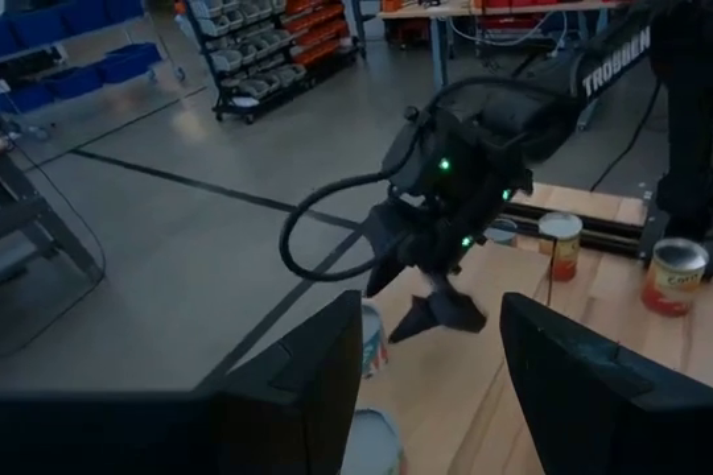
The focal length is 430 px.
### What's the left-right separation from the fingertips to the corn can at (374,363) in cm?
left: 4.1 cm

### How much further along its pointing direction must the tool tip go to reach the level of the corn can at (374,363) in cm?
approx. 29.4 cm

